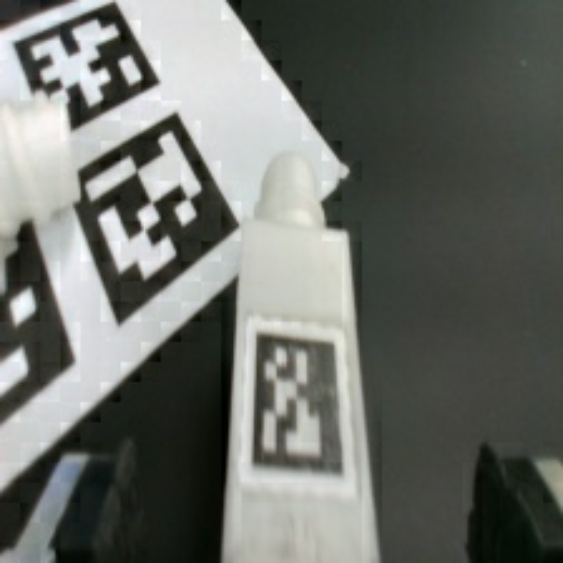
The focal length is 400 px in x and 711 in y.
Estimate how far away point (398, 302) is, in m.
0.146
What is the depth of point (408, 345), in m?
0.139
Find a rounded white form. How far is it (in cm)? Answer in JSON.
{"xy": [290, 194], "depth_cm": 12.3}
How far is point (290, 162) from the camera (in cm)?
13.1
